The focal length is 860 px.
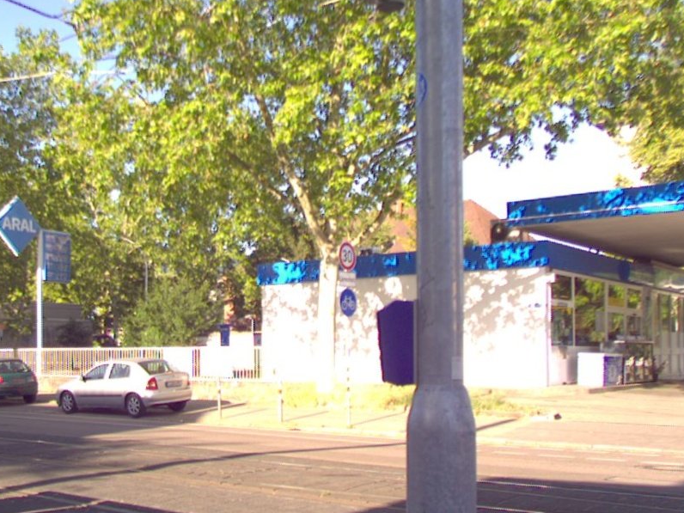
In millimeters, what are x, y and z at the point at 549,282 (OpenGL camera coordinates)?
(5388, -715, -23877)

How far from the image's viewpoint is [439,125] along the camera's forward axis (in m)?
2.00

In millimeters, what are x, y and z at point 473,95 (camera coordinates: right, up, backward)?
(271, 330, -1942)

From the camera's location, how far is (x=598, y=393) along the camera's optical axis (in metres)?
23.1

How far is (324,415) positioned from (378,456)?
26.8ft

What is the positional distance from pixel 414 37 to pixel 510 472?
8.74m

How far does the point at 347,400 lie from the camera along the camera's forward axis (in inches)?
819

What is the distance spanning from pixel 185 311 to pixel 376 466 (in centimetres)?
2324

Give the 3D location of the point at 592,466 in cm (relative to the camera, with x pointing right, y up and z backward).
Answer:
(314, -262, -1134)

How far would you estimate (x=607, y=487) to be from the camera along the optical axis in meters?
8.82

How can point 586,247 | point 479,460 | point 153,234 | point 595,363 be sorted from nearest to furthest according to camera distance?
point 479,460, point 595,363, point 586,247, point 153,234

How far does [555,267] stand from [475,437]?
9.35 m

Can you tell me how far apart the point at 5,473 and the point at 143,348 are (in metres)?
23.8

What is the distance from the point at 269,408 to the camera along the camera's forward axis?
21.6 m

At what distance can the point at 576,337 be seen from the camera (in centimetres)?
2558

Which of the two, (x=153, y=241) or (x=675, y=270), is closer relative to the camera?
(x=675, y=270)

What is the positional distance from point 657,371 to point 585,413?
1067 cm

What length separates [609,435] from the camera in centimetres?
1575

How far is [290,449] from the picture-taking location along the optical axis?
12.3m

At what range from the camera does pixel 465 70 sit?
6.58 ft

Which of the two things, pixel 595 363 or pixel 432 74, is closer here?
pixel 432 74

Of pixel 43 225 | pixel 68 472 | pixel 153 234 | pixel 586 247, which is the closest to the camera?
pixel 68 472

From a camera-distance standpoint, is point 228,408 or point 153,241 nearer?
point 228,408
